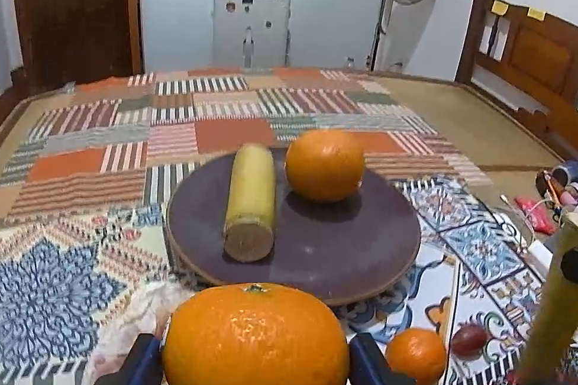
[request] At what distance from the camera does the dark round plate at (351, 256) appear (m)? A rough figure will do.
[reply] Maybe 0.26 meters.
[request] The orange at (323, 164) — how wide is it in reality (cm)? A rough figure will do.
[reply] That'd be about 7 centimeters.
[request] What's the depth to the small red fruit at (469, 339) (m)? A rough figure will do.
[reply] About 0.21 meters from the camera.
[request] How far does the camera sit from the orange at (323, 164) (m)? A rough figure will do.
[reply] Estimated at 0.28 meters.
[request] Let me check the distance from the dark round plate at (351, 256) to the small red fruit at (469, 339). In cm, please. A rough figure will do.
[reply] Just about 11 centimeters.
